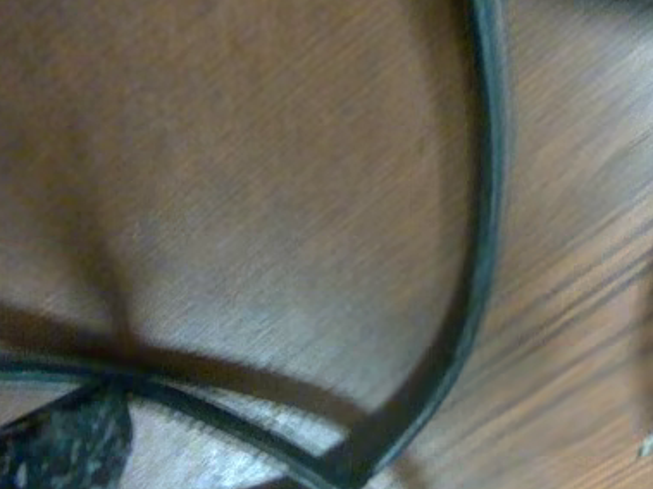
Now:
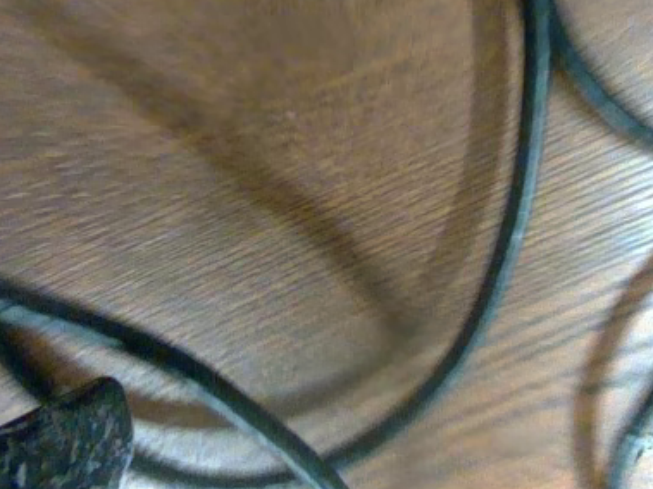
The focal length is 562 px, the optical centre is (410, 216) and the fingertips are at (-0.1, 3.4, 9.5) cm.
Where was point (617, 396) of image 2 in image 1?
out of view
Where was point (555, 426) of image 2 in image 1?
[615, 399]
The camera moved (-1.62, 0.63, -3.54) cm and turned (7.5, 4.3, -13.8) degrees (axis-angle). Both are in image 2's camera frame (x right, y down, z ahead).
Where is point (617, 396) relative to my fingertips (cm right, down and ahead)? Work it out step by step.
Same point in image 1: out of view, so can't triangulate
Depth by eye ≈ 15.1 cm
Right of the camera = (x − centre x) × depth ÷ focal length = (617 − 410) × 15.1 ÷ 562 = 5.6 cm
Down from the camera = (y − centre y) × depth ÷ focal length = (396 − 216) × 15.1 ÷ 562 = 4.8 cm
Offset = (right, down, depth) − fingertips = (5.6, 4.8, 15.1) − (-0.1, 3.4, 9.5) = (5.7, 1.4, 5.6) cm
Between the fingers? no
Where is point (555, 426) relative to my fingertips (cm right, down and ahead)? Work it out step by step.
Same point in image 1: (615, 399)
Lens distortion: small
Corrected for the turn = (615, 399) rotated by (-7.5, -4.3, 13.8) degrees = (519, 520)
Disparity in y = 520 − 426 = 94 px
Pixels from centre = 520 − 216 = 304 px
Depth = (focal length × move down − pixels from centre × move ahead) ÷ disparity = (562 × 0.63 − 304 × (-3.54)) ÷ 94 = (354.06 − (-1076.16)) ÷ 94 = 1430.22 ÷ 94 = 15.2 cm
Right of the camera = (x − centre x) × depth ÷ focal length = (555 − 410) × 15.2 ÷ 562 = 3.9 cm
Down from the camera = (y − centre y) × depth ÷ focal length = (426 − 216) × 15.2 ÷ 562 = 5.7 cm
Offset = (right, down, depth) − fingertips = (3.9, 5.7, 15.2) − (-0.1, 3.4, 9.5) = (4.0, 2.3, 5.7) cm
Between the fingers? no
